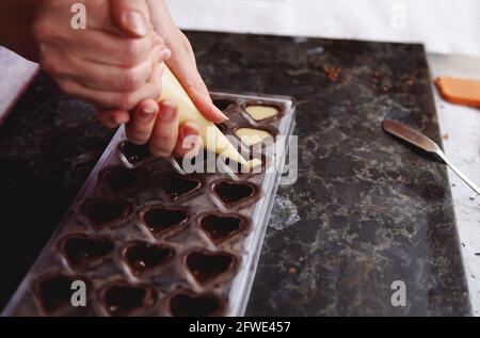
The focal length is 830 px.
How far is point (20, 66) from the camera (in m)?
0.701
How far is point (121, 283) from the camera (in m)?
0.487
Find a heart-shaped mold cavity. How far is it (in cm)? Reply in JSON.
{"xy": [195, 304], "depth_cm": 48.5}
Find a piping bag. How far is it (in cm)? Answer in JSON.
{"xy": [196, 116], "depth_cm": 54.0}
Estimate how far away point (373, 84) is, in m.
0.705
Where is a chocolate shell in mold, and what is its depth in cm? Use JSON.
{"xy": [127, 298], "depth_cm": 48.8}
